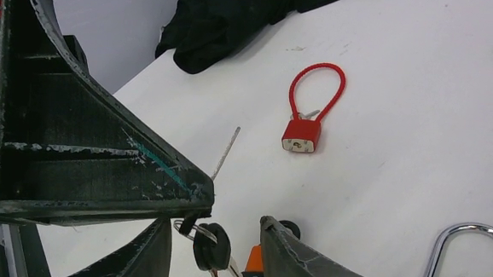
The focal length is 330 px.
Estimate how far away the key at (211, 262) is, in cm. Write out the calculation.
Actual span: about 1.6 cm
Opposite edges: (199, 268), (230, 255)
Apparent span = sqrt((230 - 199)^2 + (268 - 255)^2) = 34 px
Distance = focal length * actual span / apparent span = 330 * 1.6 / 34 = 15.5 cm
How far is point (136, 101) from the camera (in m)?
0.557
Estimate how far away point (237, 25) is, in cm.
46.7
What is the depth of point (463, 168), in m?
0.261
